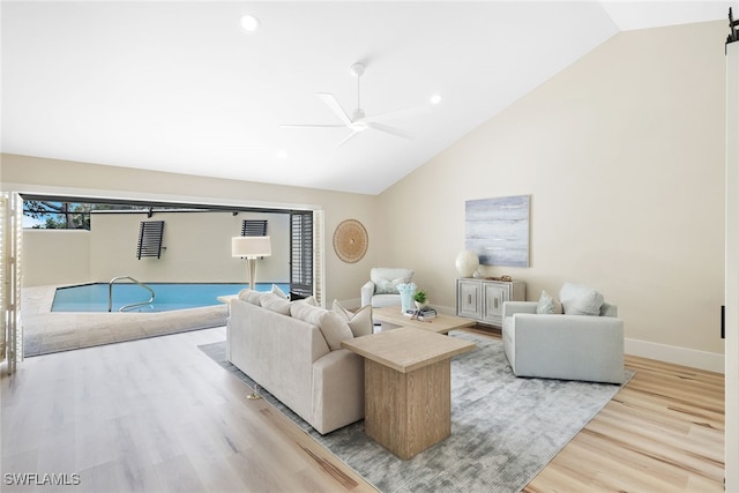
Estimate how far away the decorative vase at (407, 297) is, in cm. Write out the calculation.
Opposite edges: (406, 282), (410, 311)
Actual span ≈ 37.6 cm
Span in the image = √((410 - 406)² + (311 - 282)²) = 29 px
Focal length ≈ 350 px
Depth = focal length × actual span / span in the image = 350 × 37.6 / 29 = 453.8 cm
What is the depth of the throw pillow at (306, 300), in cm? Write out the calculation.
Opposite edges: (292, 300), (319, 305)
Actual span ≈ 27.0 cm
Span in the image = √((319 - 292)² + (305 - 300)²) = 27 px
Depth = focal length × actual span / span in the image = 350 × 27.0 / 27 = 350.0 cm
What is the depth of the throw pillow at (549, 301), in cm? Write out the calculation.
Opposite edges: (535, 309), (562, 309)
Actual span ≈ 28.2 cm
Span in the image = 562 - 535 = 27 px
Depth = focal length × actual span / span in the image = 350 × 28.2 / 27 = 365.6 cm
